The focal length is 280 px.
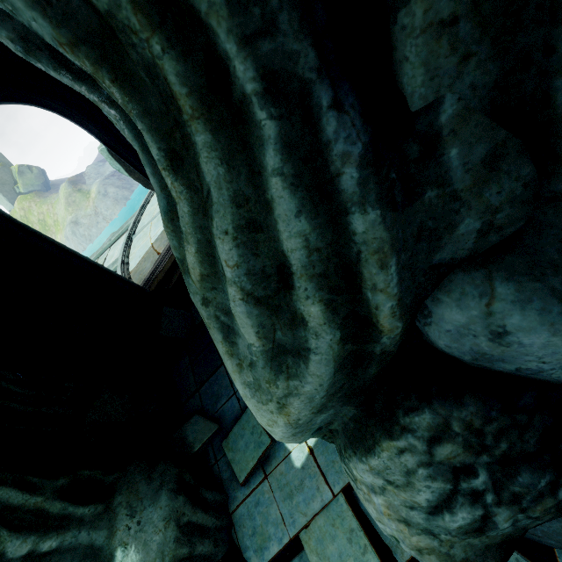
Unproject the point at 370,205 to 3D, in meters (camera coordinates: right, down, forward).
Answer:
(0.28, -0.24, 0.89)

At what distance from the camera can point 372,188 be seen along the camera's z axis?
875 millimetres

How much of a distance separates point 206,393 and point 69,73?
5803mm

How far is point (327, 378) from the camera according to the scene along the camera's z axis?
1.24 m

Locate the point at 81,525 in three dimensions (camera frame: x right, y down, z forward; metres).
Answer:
(-2.36, 2.89, 3.33)

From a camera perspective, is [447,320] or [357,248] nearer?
[357,248]

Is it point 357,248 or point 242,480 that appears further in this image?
point 242,480

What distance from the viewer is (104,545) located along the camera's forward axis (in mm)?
3242

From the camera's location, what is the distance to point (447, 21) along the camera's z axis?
67cm

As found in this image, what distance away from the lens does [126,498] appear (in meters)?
3.54

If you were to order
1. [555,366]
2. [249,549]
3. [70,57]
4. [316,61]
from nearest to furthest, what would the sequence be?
[316,61] → [70,57] → [555,366] → [249,549]

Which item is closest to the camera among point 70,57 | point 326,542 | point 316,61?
point 316,61

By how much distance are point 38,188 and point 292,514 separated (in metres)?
81.0

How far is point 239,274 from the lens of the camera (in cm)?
117

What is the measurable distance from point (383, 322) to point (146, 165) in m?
1.22

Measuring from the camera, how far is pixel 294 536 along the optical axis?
352 cm

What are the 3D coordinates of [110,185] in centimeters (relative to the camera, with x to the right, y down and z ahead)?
(-2957, -1650, 4866)

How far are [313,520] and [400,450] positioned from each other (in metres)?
3.16

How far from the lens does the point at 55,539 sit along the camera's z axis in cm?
306

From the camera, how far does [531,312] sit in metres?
0.90

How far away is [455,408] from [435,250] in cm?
70

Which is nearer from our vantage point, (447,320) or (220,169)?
(220,169)

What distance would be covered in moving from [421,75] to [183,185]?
2.86 ft
